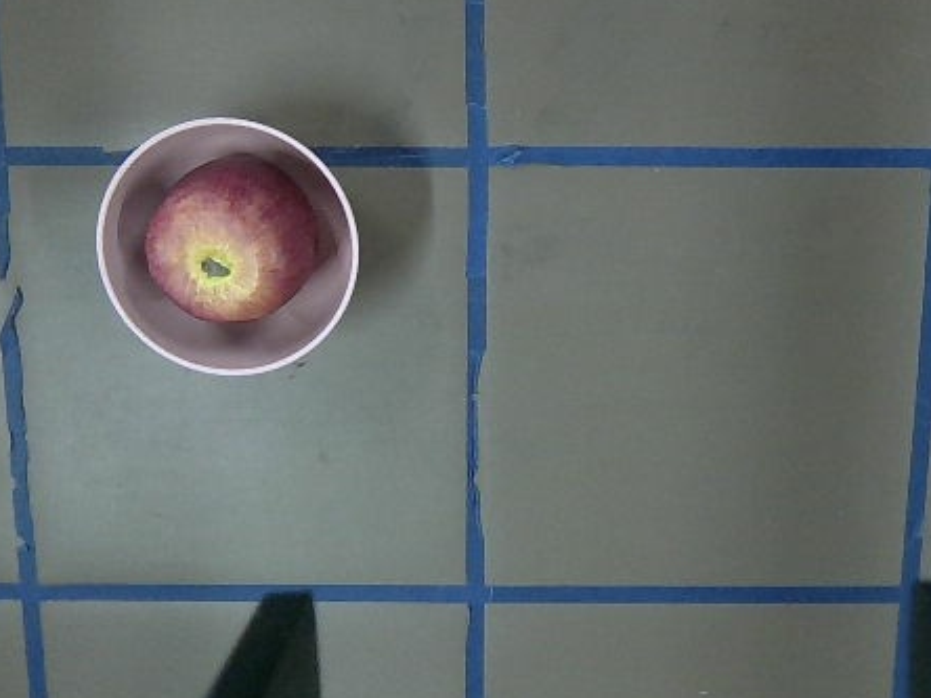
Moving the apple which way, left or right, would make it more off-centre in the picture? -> left
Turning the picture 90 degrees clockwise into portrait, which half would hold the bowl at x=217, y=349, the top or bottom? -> top
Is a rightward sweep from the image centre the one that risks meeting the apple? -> no
